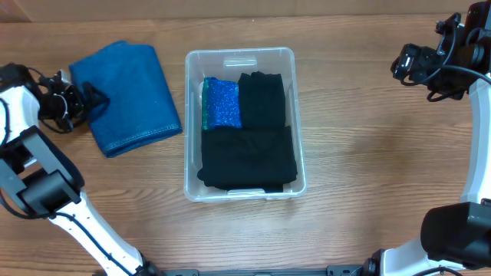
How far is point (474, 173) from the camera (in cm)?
45.0
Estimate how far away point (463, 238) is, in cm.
42.8
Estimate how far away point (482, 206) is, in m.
0.41
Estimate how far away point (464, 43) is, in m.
0.58
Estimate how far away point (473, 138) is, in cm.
47.5
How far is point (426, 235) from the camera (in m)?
0.49
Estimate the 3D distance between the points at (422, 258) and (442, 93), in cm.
31.7
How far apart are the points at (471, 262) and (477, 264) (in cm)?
1.0
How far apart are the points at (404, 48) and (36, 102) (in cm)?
71.4
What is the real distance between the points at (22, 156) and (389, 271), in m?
0.66
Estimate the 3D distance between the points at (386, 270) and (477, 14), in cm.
46.4
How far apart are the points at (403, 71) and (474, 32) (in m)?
0.14
